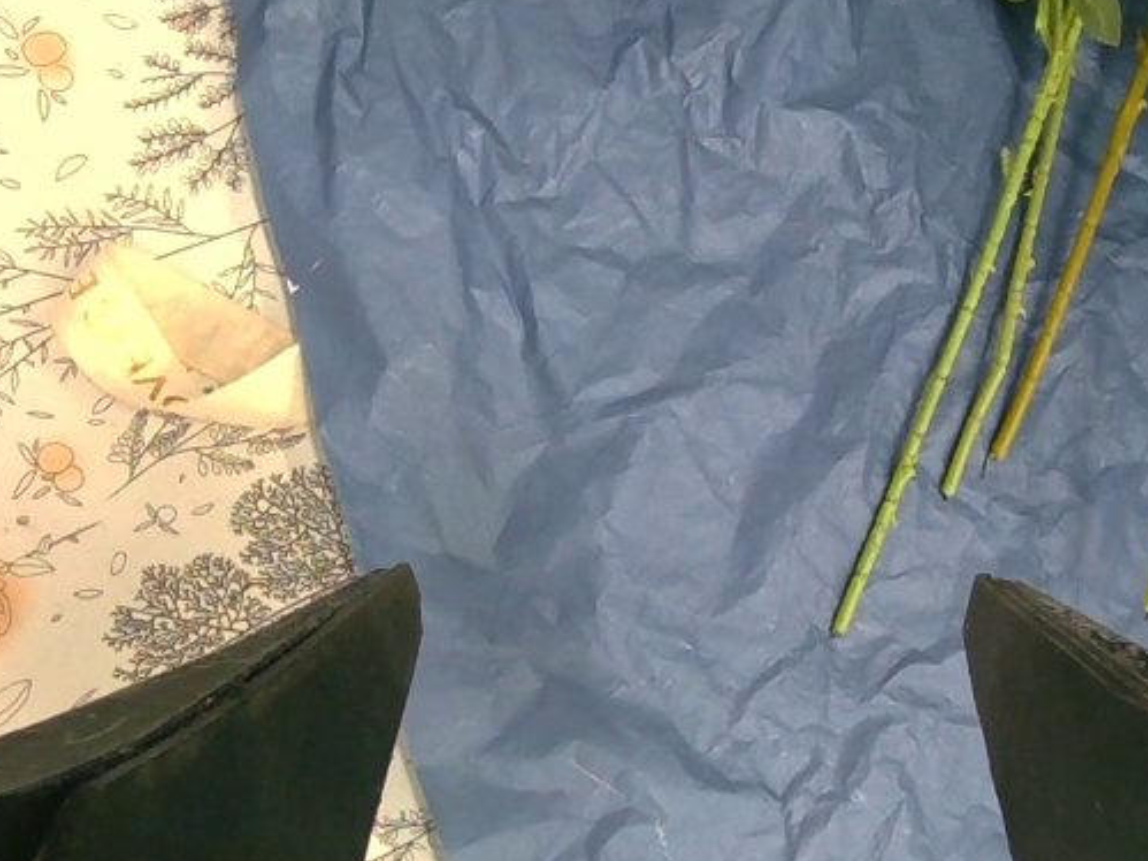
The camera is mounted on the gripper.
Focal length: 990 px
Would you mind estimating how wide the cream ribbon near <175, 351> is? Tell me briefly.
Answer:
About 4.1 centimeters.
